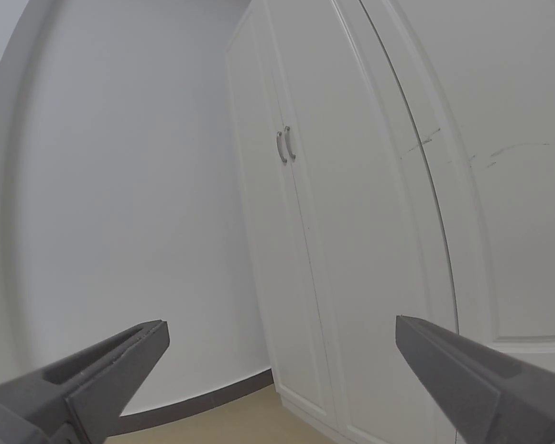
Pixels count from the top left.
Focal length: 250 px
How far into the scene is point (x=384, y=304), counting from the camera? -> About 519 mm.
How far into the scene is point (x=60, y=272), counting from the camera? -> About 810 mm.
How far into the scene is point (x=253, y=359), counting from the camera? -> About 1200 mm.
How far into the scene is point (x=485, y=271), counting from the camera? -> About 330 mm.
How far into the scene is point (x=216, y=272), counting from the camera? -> About 1176 mm.
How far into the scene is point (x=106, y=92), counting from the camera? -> About 981 mm.
